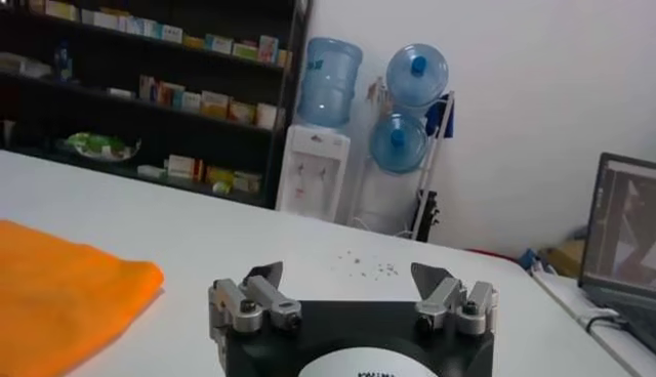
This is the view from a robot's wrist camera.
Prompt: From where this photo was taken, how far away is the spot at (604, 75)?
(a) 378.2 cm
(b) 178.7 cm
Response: b

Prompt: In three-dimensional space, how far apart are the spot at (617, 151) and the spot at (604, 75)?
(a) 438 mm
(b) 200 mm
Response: a

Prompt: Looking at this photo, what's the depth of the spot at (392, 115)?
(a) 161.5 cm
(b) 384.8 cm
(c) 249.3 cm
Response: a

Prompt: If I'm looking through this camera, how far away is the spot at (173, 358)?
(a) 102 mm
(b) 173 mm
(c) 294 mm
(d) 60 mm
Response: c

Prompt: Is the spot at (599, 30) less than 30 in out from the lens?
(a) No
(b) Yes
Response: a

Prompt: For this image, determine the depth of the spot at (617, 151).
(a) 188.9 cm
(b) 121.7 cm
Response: a

